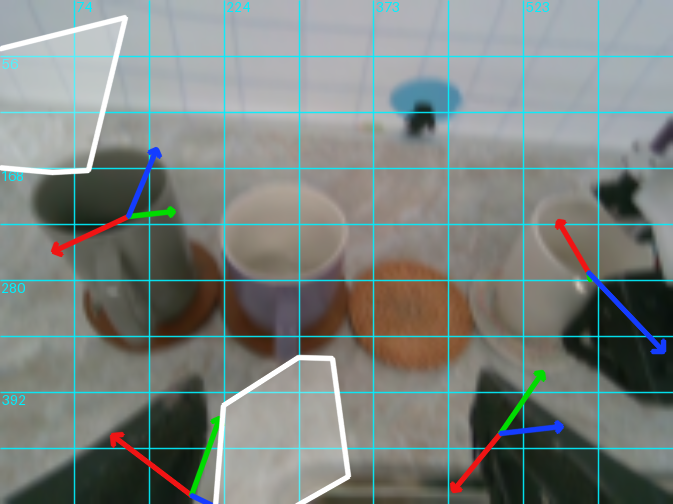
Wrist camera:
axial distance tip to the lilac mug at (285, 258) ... 25 centimeters
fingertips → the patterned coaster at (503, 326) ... 29 centimeters
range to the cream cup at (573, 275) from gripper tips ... 23 centimeters
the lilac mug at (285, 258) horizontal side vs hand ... left
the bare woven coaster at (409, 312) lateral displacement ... right by 6 centimeters
